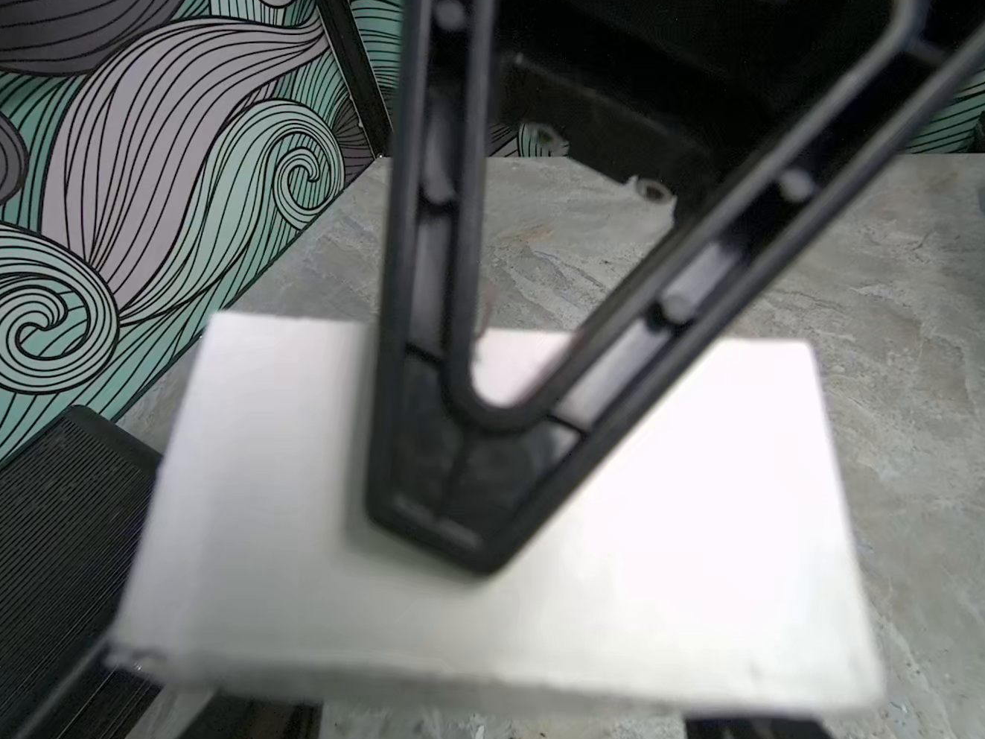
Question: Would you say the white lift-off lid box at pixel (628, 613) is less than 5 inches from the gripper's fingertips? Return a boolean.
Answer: true

